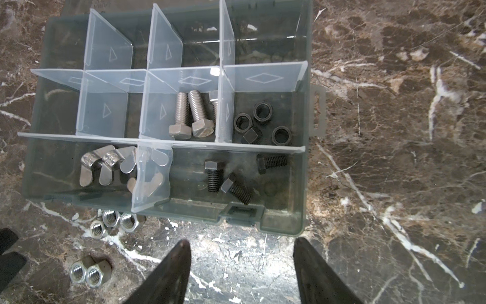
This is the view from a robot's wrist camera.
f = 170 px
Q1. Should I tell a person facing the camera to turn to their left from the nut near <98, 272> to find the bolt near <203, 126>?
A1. yes

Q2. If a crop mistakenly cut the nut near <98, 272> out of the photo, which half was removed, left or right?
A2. left

